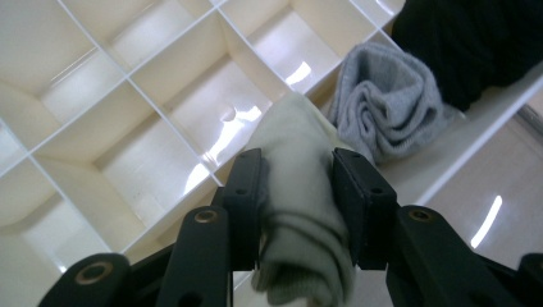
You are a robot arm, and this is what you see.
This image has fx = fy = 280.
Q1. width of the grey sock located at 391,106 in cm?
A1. 5.5 cm

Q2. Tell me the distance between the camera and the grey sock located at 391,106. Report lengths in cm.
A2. 11.2 cm

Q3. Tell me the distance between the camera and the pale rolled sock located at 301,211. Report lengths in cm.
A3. 8.4 cm

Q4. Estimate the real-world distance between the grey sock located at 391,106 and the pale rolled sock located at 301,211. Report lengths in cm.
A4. 6.1 cm

